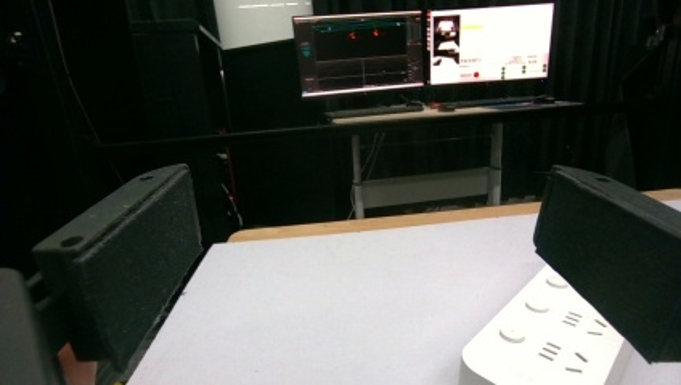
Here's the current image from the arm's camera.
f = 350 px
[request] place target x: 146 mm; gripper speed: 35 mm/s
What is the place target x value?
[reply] 146 mm
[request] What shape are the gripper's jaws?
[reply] Rectangular blocks
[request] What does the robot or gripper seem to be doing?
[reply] Possibly reaching for a power strip
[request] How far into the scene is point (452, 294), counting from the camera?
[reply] 332 mm
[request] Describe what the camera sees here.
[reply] Two dark gripper jaws reach in from the left and right over a table with a pale top, where a white power strip lies near the right jaw. Behind it, two lit monitors stand on a desk in front of dark curtains.
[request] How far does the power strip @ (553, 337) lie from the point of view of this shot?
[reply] 223 mm
